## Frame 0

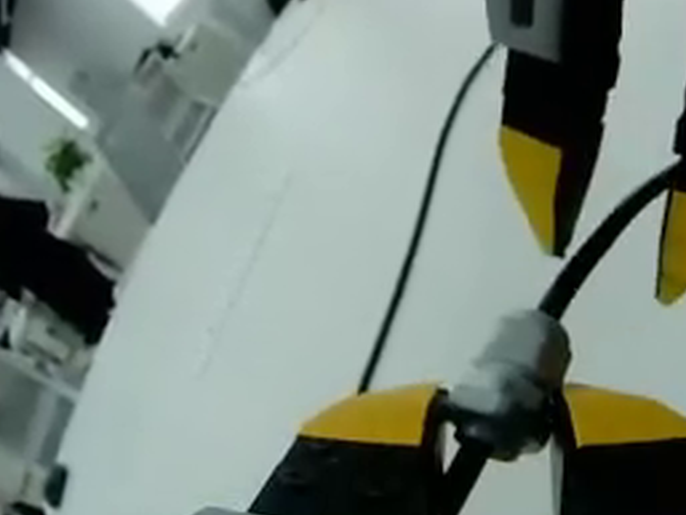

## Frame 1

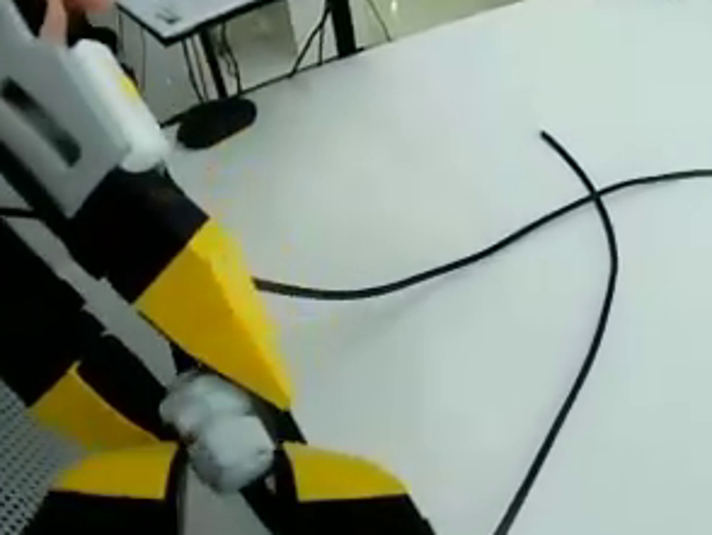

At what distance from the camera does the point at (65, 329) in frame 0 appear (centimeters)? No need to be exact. 299
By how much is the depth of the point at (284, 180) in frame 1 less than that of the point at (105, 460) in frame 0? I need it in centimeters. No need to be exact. 31
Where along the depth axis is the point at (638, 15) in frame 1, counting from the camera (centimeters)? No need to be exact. 75
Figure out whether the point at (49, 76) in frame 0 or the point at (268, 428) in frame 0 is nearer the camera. point at (268, 428) in frame 0
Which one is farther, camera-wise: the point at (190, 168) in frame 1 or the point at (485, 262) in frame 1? point at (190, 168) in frame 1
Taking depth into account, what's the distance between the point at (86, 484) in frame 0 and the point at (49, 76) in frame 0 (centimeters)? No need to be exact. 529
